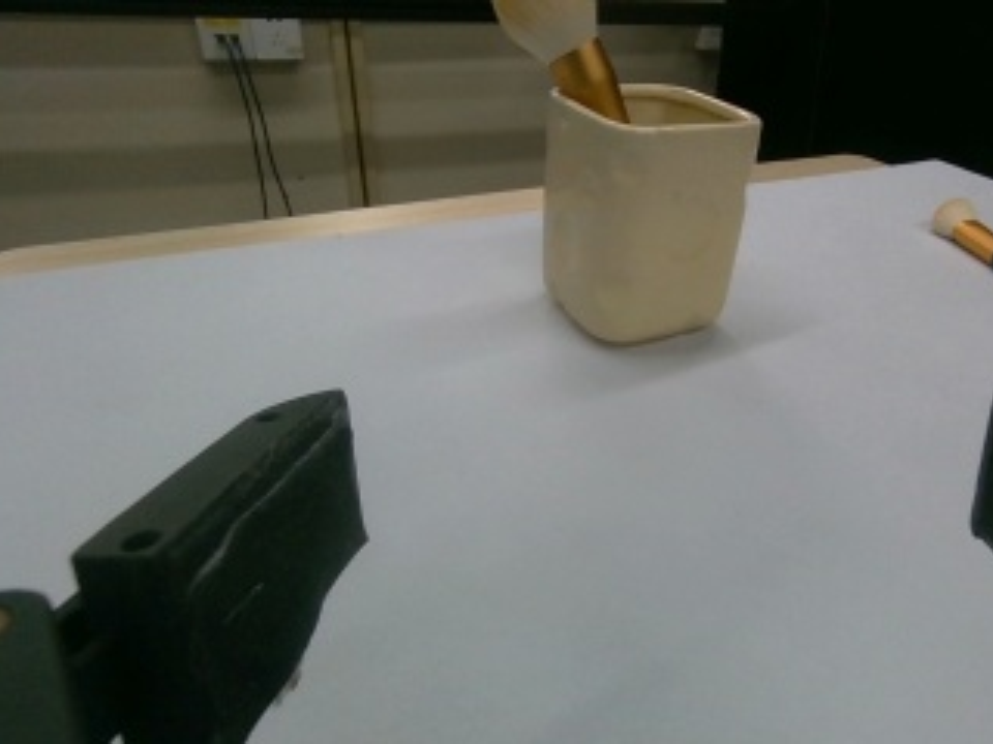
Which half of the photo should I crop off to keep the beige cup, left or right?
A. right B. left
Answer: B
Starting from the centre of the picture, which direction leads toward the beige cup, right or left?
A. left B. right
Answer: B
